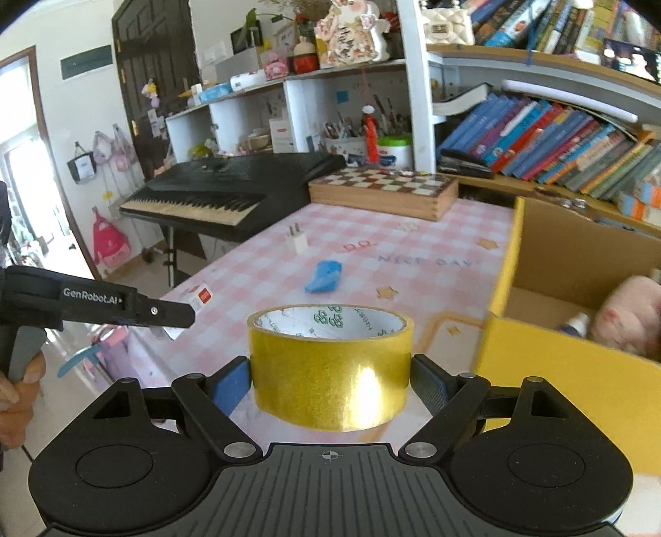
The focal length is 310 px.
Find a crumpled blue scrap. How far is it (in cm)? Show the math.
Position in the image: (324, 277)
Endpoints: (316, 293), (336, 261)
Size in pixels = sqrt((336 - 316)^2 + (293 - 261)^2) = 38 px
Physical size: about 5.0 cm
Depth = focal length * physical size / size in pixels = 310 * 5.0 / 38 = 40.8 cm
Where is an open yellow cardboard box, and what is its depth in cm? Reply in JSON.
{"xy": [537, 359], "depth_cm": 14.3}
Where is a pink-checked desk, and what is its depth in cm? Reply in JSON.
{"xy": [372, 231], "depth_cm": 51.3}
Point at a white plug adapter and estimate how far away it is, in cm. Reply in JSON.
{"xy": [296, 240], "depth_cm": 47.1}
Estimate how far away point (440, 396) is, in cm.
9.2
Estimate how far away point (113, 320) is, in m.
0.130
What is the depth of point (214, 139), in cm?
111.7
